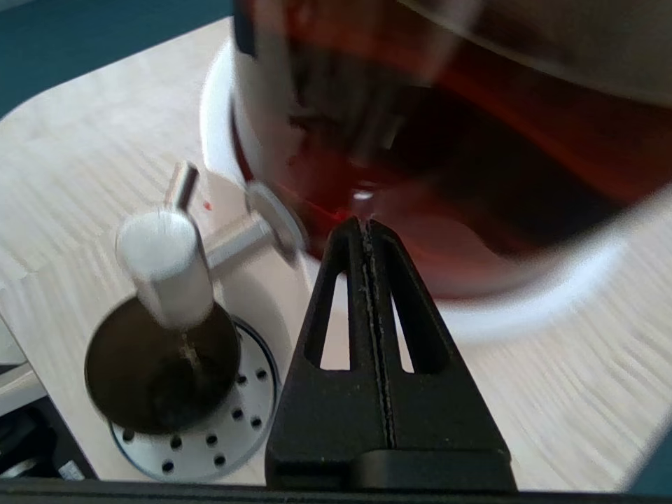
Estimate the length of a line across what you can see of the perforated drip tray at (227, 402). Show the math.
Real span ≈ 11.1 cm
Edges: (144, 472), (274, 363)
Apparent span = sqrt((274 - 144)^2 + (472 - 363)^2) = 170 px
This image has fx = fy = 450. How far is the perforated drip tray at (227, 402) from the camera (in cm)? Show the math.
Distance from the camera = focal length * real span / apparent span = 450 * 11.1 / 170 = 29.4 cm
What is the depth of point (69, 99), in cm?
47.1
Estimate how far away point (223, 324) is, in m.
0.231
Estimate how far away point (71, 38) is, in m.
0.870
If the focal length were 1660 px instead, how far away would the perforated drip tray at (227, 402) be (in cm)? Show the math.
Distance from the camera = focal length * real span / apparent span = 1660 * 11.1 / 170 = 108.4 cm
